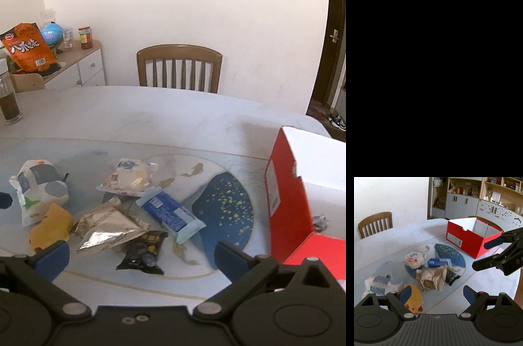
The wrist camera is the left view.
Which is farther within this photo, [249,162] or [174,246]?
[249,162]

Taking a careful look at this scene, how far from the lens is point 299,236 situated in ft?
0.698

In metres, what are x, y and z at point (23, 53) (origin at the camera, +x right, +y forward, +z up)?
(-0.527, 0.628, 0.458)

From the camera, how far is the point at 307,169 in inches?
14.67

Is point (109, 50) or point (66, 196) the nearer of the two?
point (66, 196)

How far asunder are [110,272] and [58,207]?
0.109 meters

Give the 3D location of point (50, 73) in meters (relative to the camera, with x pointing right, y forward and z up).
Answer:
(-0.445, 0.717, 0.386)

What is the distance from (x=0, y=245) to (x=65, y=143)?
10.13 inches

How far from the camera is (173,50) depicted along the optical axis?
3.364ft

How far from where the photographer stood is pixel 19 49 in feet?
1.997

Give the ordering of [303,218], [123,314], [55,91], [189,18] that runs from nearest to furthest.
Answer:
[123,314]
[303,218]
[55,91]
[189,18]

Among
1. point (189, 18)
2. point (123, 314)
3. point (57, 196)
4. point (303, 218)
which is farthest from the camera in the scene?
point (189, 18)

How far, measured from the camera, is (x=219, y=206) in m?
0.337

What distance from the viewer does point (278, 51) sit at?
0.975 m

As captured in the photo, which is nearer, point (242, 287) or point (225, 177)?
point (242, 287)

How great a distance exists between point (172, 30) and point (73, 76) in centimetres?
55.3

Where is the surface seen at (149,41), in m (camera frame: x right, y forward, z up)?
(-0.108, 1.053, 0.687)

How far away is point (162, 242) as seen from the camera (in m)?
0.278

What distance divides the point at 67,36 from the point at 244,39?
0.924 m

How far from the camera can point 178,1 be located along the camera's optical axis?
90.5cm

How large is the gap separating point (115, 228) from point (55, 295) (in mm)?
208

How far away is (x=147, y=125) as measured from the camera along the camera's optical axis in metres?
0.491

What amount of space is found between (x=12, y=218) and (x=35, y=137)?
0.244 metres
